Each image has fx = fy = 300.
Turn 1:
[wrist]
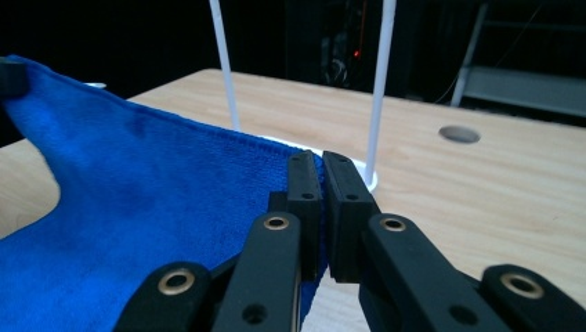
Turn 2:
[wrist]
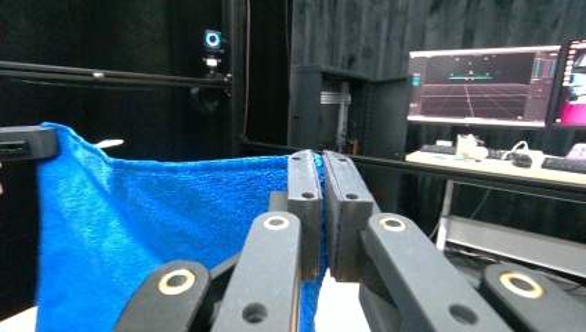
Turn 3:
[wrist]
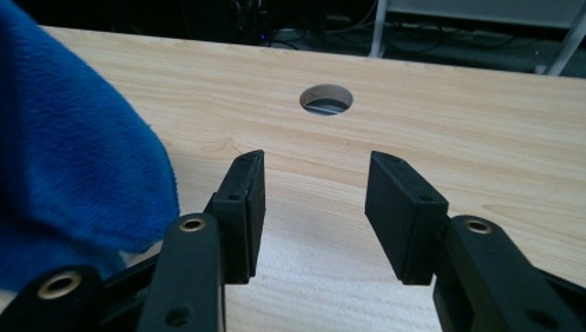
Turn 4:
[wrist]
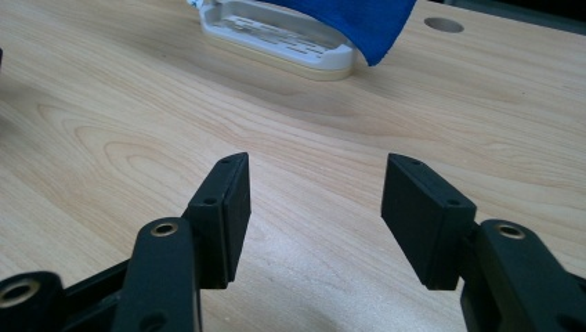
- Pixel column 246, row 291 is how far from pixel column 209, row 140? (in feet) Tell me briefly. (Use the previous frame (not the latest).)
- Best guess: 0.4 ft.
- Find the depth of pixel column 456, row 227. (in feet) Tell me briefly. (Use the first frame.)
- It's roughly 0.9 ft from the lens.
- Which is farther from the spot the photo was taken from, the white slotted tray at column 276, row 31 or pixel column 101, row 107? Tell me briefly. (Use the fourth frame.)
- The white slotted tray at column 276, row 31.
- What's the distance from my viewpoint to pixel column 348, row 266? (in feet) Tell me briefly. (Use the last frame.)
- Approximately 0.5 ft.
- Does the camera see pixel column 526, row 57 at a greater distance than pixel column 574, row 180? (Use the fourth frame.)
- yes
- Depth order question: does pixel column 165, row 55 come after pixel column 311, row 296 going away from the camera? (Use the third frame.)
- yes
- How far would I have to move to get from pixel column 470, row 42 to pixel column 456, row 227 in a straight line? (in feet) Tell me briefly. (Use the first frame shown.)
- Roughly 4.7 ft in a straight line.
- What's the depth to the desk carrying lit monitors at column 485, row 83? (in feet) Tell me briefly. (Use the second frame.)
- Around 4.6 ft.
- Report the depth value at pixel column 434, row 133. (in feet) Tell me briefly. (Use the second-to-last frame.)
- It's 0.8 ft away.
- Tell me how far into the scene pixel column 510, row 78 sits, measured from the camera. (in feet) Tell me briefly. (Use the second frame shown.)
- It's about 4.4 ft away.
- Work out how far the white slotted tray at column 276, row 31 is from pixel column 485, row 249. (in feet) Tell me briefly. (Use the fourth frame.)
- Roughly 1.0 ft in a straight line.
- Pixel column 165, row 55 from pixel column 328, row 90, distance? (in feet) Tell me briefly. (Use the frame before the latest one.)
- About 0.7 ft, straight-line.
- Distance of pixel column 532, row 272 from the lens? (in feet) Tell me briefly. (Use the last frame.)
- It's about 0.2 ft away.
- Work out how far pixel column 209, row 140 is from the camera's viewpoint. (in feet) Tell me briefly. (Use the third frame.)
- Approximately 0.8 ft.
